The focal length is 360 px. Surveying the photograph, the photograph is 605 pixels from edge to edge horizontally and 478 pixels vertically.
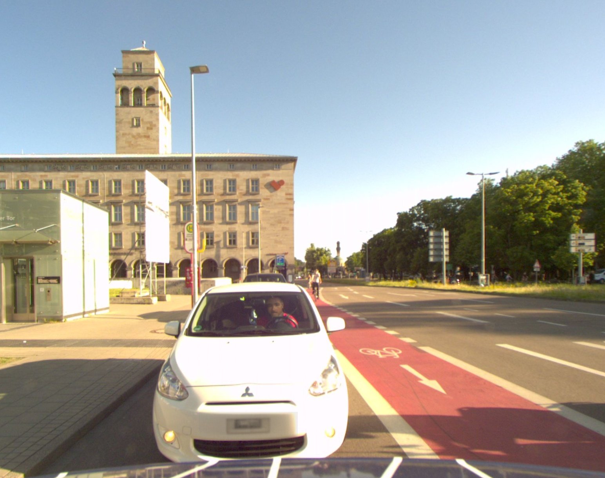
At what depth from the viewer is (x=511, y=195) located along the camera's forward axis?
5661 cm

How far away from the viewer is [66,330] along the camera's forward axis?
9.90m

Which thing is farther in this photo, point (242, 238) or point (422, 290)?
point (242, 238)

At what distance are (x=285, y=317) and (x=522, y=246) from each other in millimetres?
57728

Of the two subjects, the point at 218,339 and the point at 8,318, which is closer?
the point at 218,339

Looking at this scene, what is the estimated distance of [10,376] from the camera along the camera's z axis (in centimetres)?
530

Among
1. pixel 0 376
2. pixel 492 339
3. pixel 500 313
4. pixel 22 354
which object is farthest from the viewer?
pixel 500 313

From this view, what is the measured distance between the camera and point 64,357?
645 centimetres

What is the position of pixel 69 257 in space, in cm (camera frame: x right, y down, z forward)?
(-780, 61, 1135)

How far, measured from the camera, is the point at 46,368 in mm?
5761

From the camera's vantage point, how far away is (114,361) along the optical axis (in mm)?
6304

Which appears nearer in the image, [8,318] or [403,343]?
[403,343]

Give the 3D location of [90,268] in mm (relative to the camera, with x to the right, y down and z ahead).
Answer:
(-7916, 1115, 12675)

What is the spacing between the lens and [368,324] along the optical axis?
11518 mm

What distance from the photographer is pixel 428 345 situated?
8.02 m

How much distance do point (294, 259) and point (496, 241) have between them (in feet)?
99.5

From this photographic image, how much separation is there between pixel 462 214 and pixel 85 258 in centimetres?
7387

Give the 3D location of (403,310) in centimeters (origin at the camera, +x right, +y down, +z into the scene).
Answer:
(417, 309, 1517)

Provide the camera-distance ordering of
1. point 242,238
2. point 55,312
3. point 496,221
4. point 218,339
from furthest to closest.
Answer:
point 496,221
point 242,238
point 55,312
point 218,339

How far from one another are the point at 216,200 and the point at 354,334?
49.3 meters

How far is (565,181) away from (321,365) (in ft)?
233

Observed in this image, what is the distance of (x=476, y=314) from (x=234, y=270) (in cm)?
4881

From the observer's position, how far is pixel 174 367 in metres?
2.91
